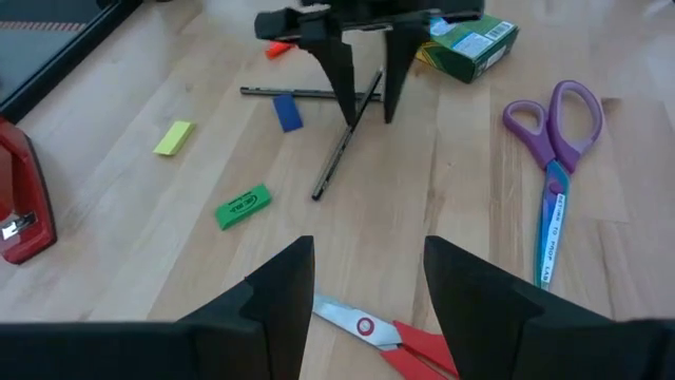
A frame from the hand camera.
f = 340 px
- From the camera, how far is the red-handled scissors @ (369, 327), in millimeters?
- It's roughly 216 mm from the lens.
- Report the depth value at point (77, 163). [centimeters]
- I'd estimate 35.4 cm.
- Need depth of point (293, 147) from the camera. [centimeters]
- Somewhere near 32.4 cm.
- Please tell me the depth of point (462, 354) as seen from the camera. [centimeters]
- I'd estimate 8.2 cm.
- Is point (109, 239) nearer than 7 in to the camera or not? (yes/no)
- No.
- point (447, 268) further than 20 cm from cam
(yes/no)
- No.
